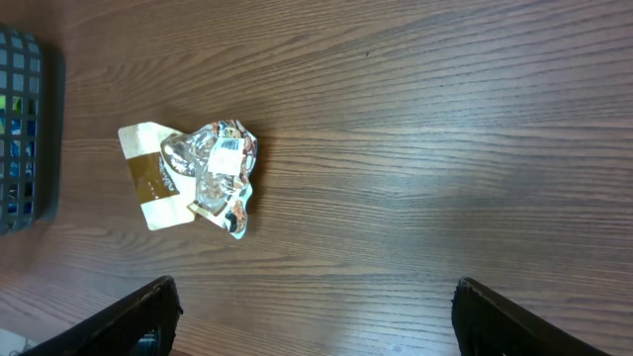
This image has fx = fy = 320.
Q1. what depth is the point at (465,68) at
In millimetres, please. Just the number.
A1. 332

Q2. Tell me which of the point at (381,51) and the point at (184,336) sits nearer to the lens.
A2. point at (381,51)

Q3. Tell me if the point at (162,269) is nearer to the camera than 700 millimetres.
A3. yes

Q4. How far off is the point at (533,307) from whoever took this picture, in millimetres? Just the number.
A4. 320

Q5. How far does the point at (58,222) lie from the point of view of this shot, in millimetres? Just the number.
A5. 630

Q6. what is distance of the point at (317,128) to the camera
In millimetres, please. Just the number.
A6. 401

